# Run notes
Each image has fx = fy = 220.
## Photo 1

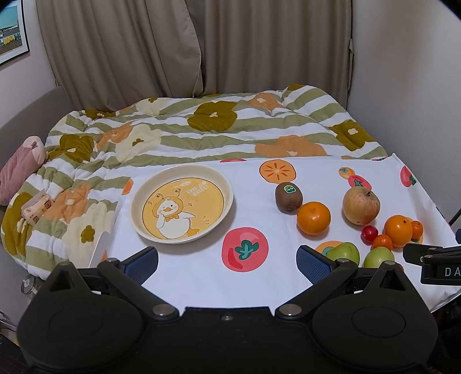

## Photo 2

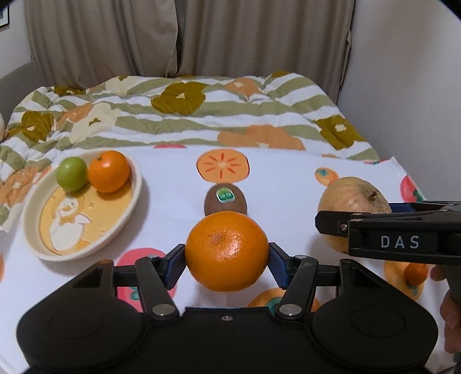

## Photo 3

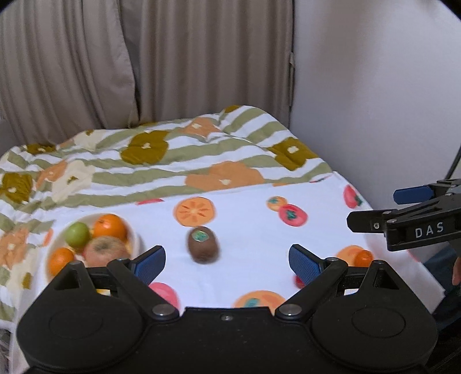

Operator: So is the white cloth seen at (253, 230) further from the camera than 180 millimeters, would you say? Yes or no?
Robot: Yes.
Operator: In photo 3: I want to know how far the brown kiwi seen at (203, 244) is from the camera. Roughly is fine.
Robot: 323 millimeters.
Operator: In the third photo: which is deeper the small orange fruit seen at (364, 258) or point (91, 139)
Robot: Point (91, 139).
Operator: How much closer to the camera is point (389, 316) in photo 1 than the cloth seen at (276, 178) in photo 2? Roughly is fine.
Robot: 273 millimeters.
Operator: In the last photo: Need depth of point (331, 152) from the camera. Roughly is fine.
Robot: 1096 millimeters.
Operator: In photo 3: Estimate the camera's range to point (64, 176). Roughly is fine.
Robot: 831 millimeters.
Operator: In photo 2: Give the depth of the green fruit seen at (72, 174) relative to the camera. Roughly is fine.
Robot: 248 millimeters.
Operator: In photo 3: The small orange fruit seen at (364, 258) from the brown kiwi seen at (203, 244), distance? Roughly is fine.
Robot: 271 millimeters.
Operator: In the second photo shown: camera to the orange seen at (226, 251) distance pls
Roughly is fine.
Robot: 123 millimeters.
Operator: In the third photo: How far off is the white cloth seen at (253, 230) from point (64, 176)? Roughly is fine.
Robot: 973 millimeters.
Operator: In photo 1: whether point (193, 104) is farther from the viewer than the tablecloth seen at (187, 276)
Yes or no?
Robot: Yes.
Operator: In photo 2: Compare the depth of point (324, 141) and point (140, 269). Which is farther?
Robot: Point (324, 141).
